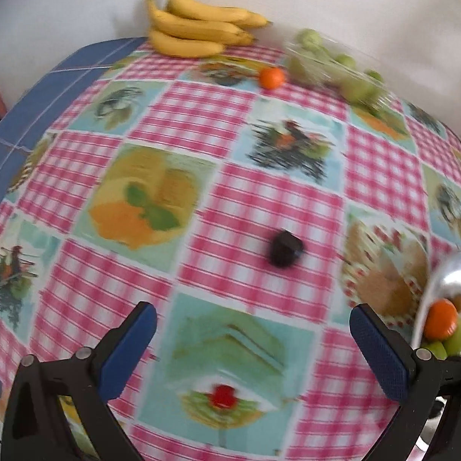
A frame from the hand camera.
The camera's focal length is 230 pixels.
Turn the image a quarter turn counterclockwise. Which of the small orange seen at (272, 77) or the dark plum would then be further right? The dark plum
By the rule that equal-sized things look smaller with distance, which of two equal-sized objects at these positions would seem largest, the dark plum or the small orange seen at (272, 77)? The dark plum
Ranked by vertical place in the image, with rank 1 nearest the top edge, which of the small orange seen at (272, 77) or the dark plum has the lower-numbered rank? The small orange
